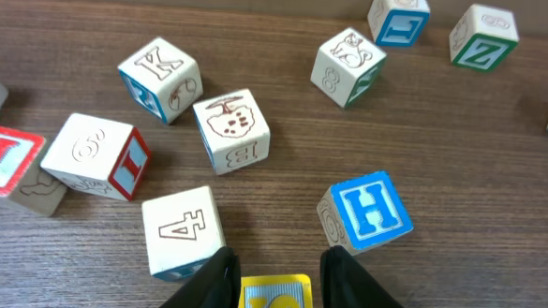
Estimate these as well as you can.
Which is nearer in depth, the point at column 432, row 223 or the point at column 525, row 99? Tell me briefly.
Pretty sure it's the point at column 432, row 223.
What's the as-the-crow-flies distance from the point at column 432, row 223 to the point at column 22, row 58? Give it in inches. Tell me briefly.
Straight line: 10.6 in.
Estimate, in the real 3D scene, the distance from the point at column 345, row 18 to the point at column 543, row 164. Give it in inches. Tell me briefly.
Close to 6.7 in.
What distance is the point at column 543, row 164 from the camera at? Give it in inches. Tell me briefly.
The camera is 7.3 in from the point at column 543, row 164.
